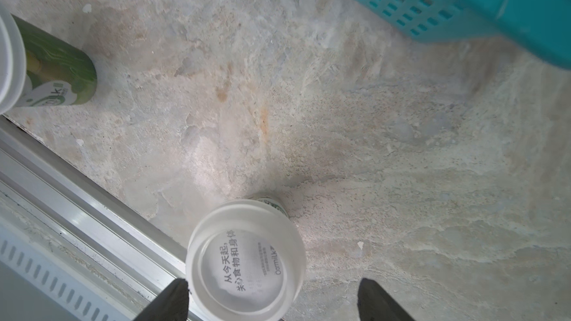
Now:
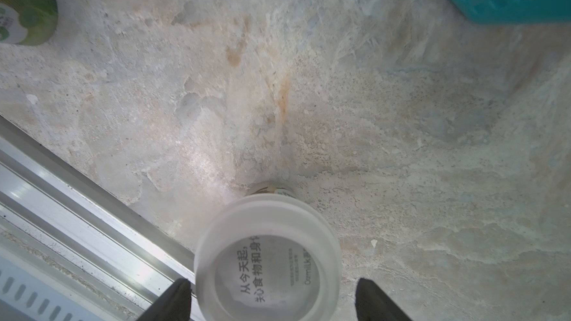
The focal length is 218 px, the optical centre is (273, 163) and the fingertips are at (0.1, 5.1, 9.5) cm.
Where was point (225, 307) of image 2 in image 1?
[209, 292]
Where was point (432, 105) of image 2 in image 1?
[396, 114]
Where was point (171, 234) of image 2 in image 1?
[182, 244]
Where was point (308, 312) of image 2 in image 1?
[273, 295]
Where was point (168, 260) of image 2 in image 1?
[181, 266]
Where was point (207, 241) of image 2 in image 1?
[192, 237]
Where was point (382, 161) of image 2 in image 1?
[356, 168]
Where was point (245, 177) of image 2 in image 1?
[239, 191]
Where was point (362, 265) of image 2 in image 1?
[352, 267]
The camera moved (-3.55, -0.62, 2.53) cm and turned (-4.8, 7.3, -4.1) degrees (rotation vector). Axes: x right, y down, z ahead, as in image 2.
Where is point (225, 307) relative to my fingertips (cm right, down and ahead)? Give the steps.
Same point in image 1: (209, 292)
Lens distortion: small
Corrected for the turn = (209, 292) rotated by (4.8, -7.3, 4.1) degrees = (173, 268)
Parallax in x = 173 - 225 = -52 px
Pixels from centre = 173 - 273 = -100 px
Depth = (focal length * move right - pixels from centre * move ahead) / parallax = (218 * (-3.55) - (-100) * 2.53) / (-52) = (-773.9 - (-253)) / (-52) = -520.9 / (-52) = 10.0 cm
Right of the camera: about -2.2 cm
Down from the camera: about 6.2 cm
From the fingertips = (right, down, depth) - fingertips = (-2.2, 6.2, 10.0) - (0.1, 5.1, 9.5) = (-2.3, 1.1, 0.5) cm
Between the fingers? maybe
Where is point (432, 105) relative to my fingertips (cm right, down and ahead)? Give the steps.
Same point in image 1: (396, 114)
Lens distortion: small
Corrected for the turn = (396, 114) rotated by (4.8, -7.3, 4.1) degrees = (367, 106)
Parallax in x = 367 - 432 = -65 px
Pixels from centre = 367 - 273 = 94 px
Depth = (focal length * move right - pixels from centre * move ahead) / parallax = (218 * (-3.55) - 94 * 2.53) / (-65) = (-773.9 - 237.82) / (-65) = -1011.72 / (-65) = 15.6 cm
Right of the camera: about 11.5 cm
Down from the camera: about -3.9 cm
From the fingertips = (right, down, depth) - fingertips = (11.5, -3.9, 15.6) - (0.1, 5.1, 9.5) = (11.4, -9.0, 6.1) cm
Between the fingers? no
